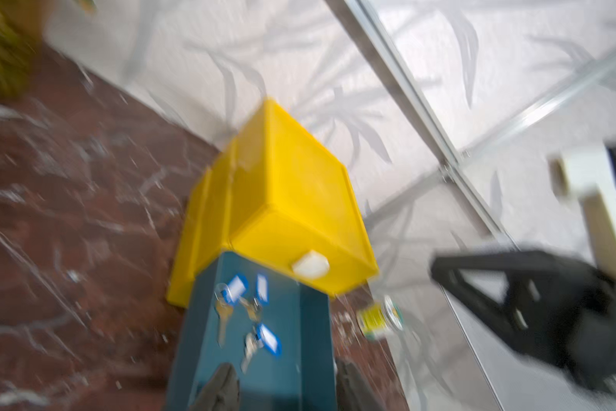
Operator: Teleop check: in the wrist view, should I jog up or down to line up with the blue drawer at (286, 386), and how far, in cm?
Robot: Down: 23.4 cm
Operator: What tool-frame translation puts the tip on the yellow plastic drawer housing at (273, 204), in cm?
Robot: Left: 1.1 cm, up: 0.0 cm and forward: 15.5 cm
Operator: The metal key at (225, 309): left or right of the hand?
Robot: Left
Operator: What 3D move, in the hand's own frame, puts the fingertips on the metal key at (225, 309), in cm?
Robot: Left: 7.5 cm, down: 13.7 cm and forward: 17.9 cm
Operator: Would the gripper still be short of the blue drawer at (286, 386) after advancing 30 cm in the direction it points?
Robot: No
